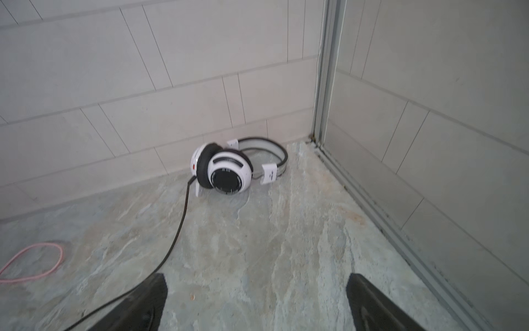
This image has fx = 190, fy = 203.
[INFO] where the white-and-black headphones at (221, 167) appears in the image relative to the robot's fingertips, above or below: Above.
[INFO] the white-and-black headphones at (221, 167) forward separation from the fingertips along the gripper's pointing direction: 282 mm.
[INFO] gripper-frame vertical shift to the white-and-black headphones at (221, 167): Down: 63 mm.
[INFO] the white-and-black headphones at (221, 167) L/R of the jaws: Left.
